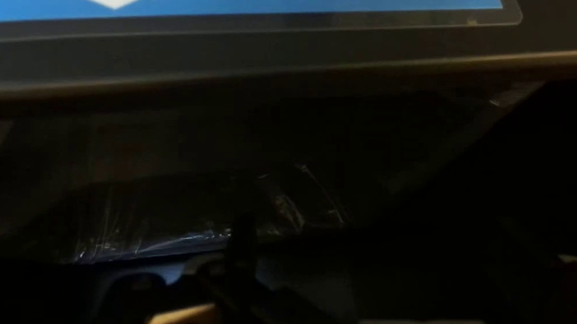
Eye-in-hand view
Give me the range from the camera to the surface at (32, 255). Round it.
42 centimetres
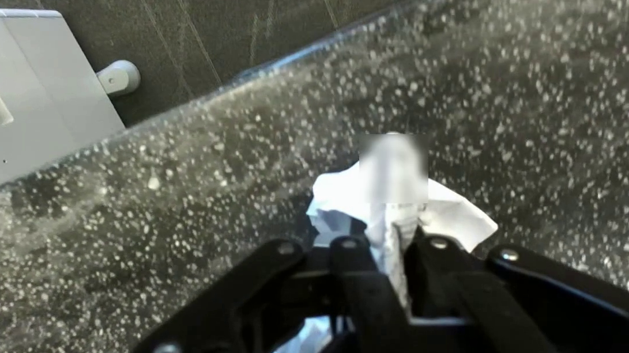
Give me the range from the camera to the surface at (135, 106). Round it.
104 centimetres
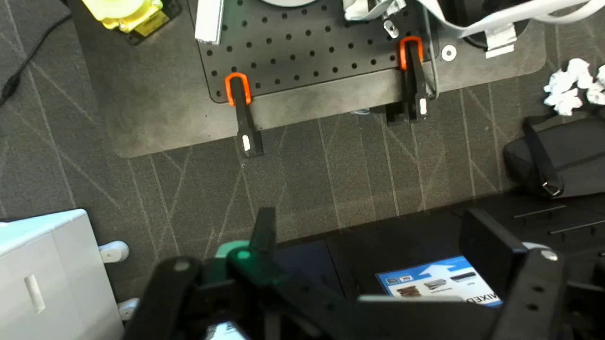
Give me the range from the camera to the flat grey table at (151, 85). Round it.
44 centimetres
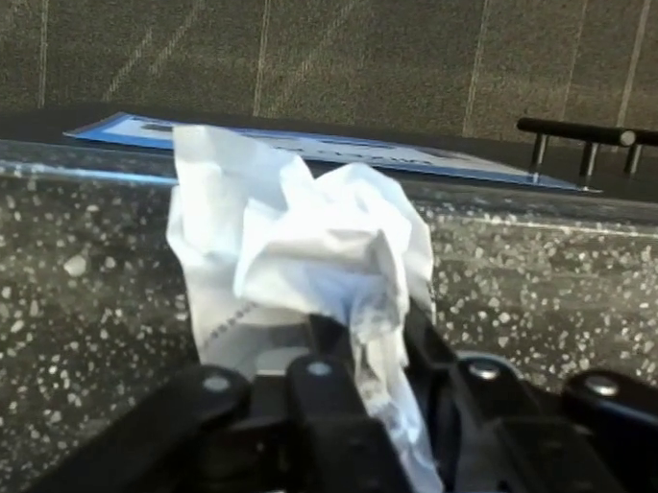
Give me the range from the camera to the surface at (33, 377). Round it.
18 centimetres
